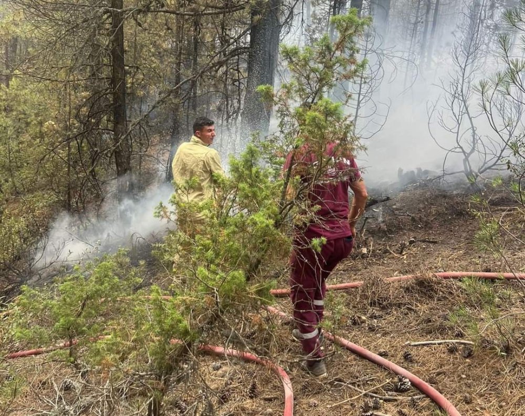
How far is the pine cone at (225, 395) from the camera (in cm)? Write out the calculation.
Edge pixels: (224, 387), (224, 403)
Actual size ≈ 10.7 cm
Size in pixels = 403 - 387 = 16 px
Focal length ≈ 370 px
Depth = focal length × actual size / size in pixels = 370 × 10.7 / 16 = 247.4 cm
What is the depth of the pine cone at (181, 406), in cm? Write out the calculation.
Edge pixels: (176, 400), (185, 414)
Actual size ≈ 10.0 cm
Size in pixels = √((185 - 176)² + (414 - 400)²) = 17 px
Depth = focal length × actual size / size in pixels = 370 × 10.0 / 17 = 217.6 cm
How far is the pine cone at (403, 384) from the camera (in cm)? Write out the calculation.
Edge pixels: (394, 384), (411, 384)
Actual size ≈ 11.6 cm
Size in pixels = 411 - 394 = 17 px
Depth = focal length × actual size / size in pixels = 370 × 11.6 / 17 = 252.5 cm
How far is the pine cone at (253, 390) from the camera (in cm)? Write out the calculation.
Edge pixels: (253, 380), (253, 398)
Actual size ≈ 12.5 cm
Size in pixels = 398 - 380 = 18 px
Depth = focal length × actual size / size in pixels = 370 × 12.5 / 18 = 256.9 cm
